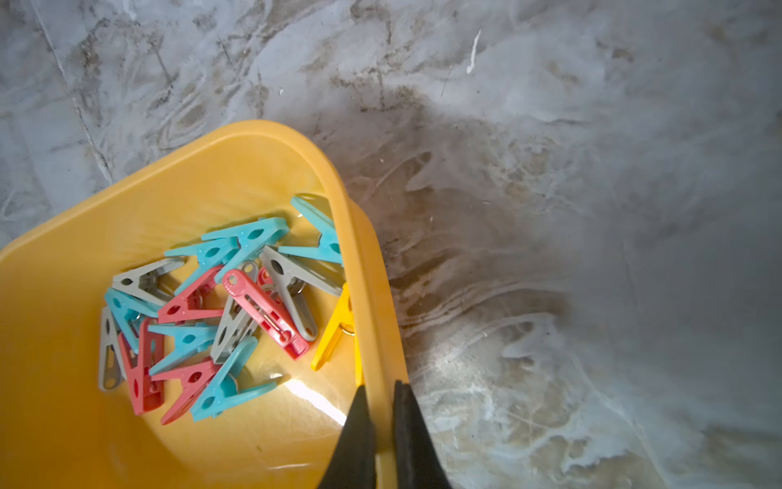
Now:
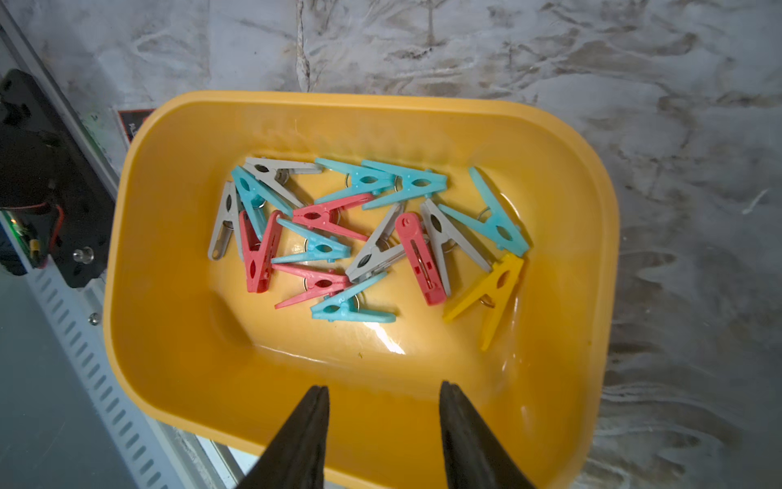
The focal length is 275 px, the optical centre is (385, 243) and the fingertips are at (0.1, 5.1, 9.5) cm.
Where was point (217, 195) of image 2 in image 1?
[98, 323]
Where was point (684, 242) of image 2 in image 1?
[431, 133]
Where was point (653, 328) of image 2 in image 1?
[442, 233]
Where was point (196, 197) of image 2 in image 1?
[81, 332]
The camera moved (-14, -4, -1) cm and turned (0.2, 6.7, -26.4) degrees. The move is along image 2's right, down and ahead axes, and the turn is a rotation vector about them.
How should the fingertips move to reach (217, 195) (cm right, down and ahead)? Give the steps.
In image 1: (98, 323)
Lens distortion: small
Corrected for the turn = (98, 323) rotated by (-0.2, -6.7, 26.4) degrees = (14, 172)
Parallax in x = 14 - 217 = -203 px
Pixels from centre = 14 - 385 = -371 px
Depth = (focal length * move right - pixels from centre * move ahead) / parallax = (275 * (-14) - (-371) * (-1)) / (-203) = (-3850 - 371) / (-203) = -4221 / (-203) = 20.8 cm
Right of the camera ≈ -12.7 cm
Down from the camera ≈ -3.3 cm
From the fingertips = (right, down, depth) - fingertips = (-12.7, -3.3, 20.8) - (0.1, 5.1, 9.5) = (-12.8, -8.4, 11.3) cm
Between the fingers? no
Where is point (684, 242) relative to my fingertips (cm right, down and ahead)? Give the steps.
In image 1: (431, 133)
Lens distortion: small
Corrected for the turn = (431, 133) rotated by (-0.2, -6.7, 26.4) degrees = (442, 161)
Parallax in x = 442 - 684 = -242 px
Pixels from centre = 442 - 385 = 57 px
Depth = (focal length * move right - pixels from centre * move ahead) / parallax = (275 * (-14) - 57 * (-1)) / (-242) = (-3850 - (-57)) / (-242) = -3793 / (-242) = 15.7 cm
Right of the camera = (x - centre x) * depth / focal length = (684 - 385) * 15.7 / 275 = 17.1 cm
Down from the camera = (y - centre y) * depth / focal length = (242 - 243) * 15.7 / 275 = -0.1 cm
From the fingertips = (right, down, depth) - fingertips = (17.1, -0.1, 15.7) - (0.1, 5.1, 9.5) = (17.0, -5.2, 6.2) cm
Between the fingers? no
